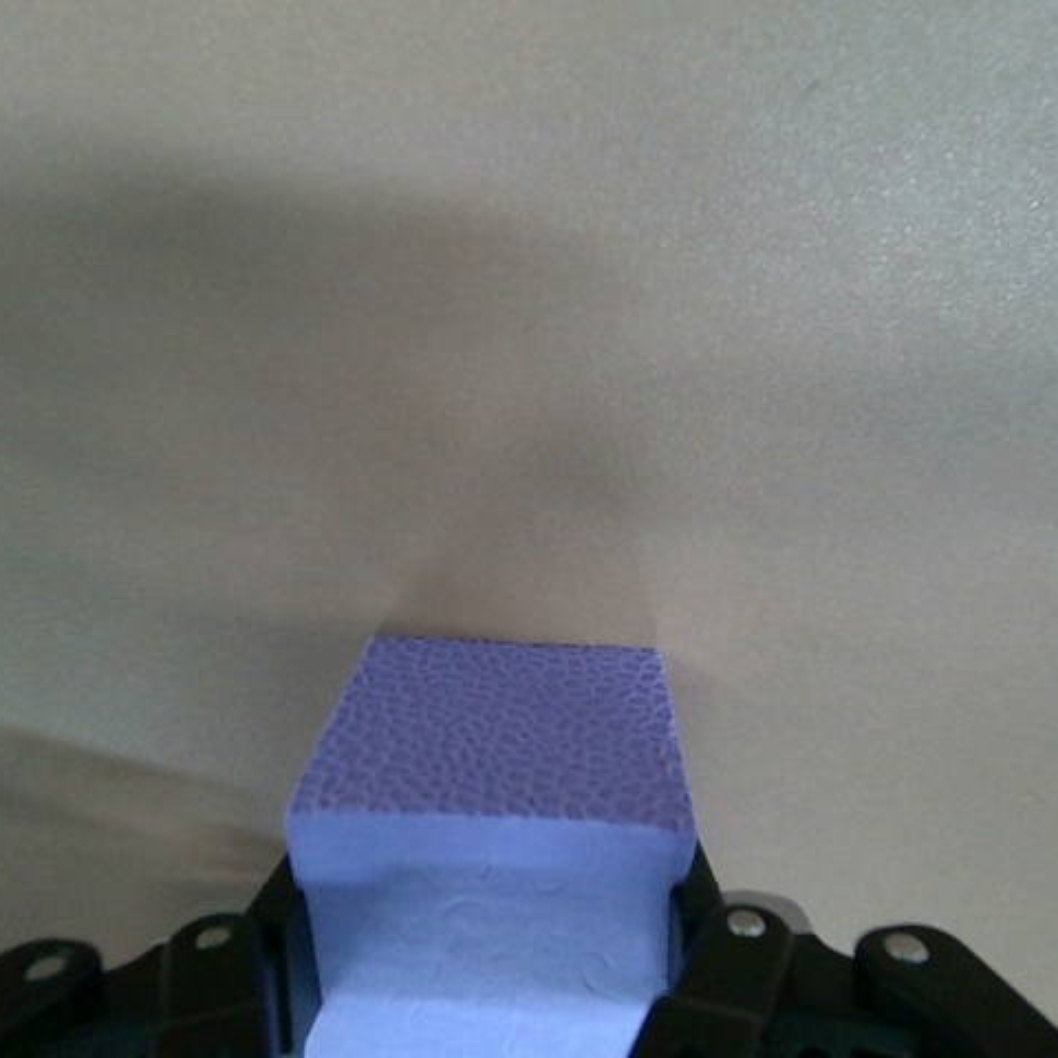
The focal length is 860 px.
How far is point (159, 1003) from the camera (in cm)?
9.8
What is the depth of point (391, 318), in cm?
15.5
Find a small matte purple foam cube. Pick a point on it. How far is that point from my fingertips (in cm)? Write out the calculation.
Where the fingertips would meet: pixel (499, 842), depth ≈ 16.4 cm
Small matte purple foam cube: pixel (490, 816), depth ≈ 11.9 cm
Ahead = object depth - fingertip depth = 11.9 - 16.4 = -4.5 cm
Right of the fingertips ≈ 0.2 cm
Down from the fingertips ≈ -2.0 cm
Straight-line distance = sqrt(ahead^2 + right^2 + down^2) = sqrt((-4.5)^2 + 0.2^2 + (-2.0)^2) = 4.9 cm
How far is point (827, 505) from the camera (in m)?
0.165
